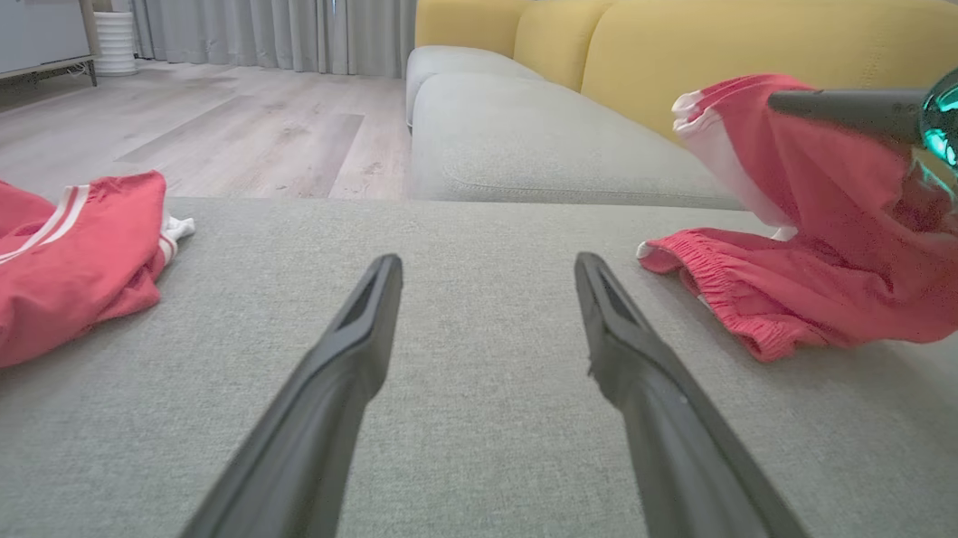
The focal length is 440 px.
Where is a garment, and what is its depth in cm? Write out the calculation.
Position in the image: (869, 272)
Endpoints: (741, 340), (866, 137)
Size in pixels = √((866 - 741)² + (340 - 137)²) = 238 px
Actual size ≈ 13.5 cm
Depth = focal length × actual size / size in pixels = 440 × 13.5 / 238 = 25.0 cm
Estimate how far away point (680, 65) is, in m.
1.056
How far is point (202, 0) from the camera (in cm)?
314.4
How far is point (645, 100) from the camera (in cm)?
120.1
